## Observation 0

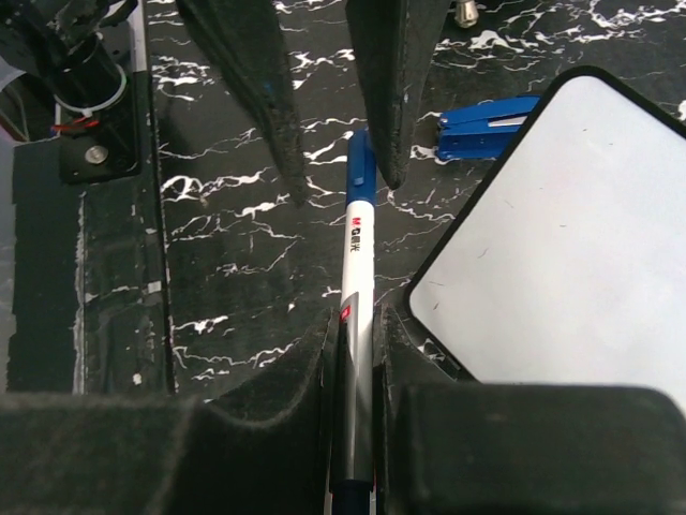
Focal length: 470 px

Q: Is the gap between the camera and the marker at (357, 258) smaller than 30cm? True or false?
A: True.
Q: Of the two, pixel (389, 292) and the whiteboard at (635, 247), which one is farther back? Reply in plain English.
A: That's pixel (389, 292).
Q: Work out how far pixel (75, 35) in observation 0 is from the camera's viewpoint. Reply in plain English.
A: It's 38.0cm away.
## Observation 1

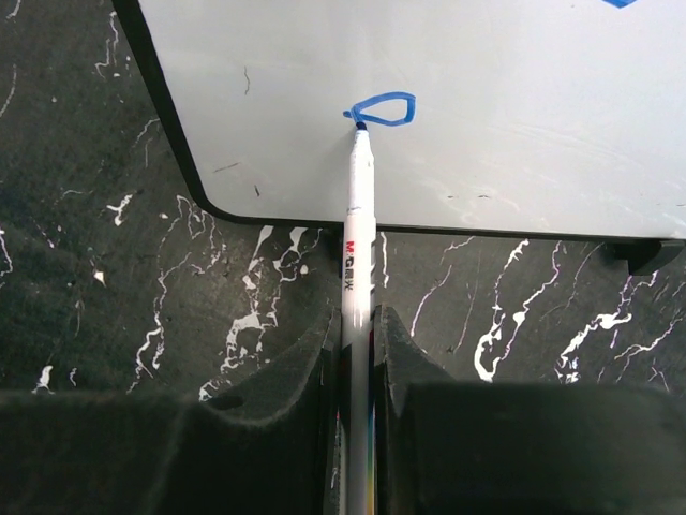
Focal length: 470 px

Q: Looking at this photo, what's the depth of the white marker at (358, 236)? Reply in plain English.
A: I'd say 14.5cm.
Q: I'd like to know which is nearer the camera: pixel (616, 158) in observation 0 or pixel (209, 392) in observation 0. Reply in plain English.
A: pixel (616, 158) in observation 0
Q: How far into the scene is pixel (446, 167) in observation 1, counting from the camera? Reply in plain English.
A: The depth is 17.2cm.
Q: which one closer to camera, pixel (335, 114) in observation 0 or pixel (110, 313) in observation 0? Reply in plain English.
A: Pixel (110, 313) in observation 0 is the nearer one.
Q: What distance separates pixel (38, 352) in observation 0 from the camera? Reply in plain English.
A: About 38.1cm from the camera.
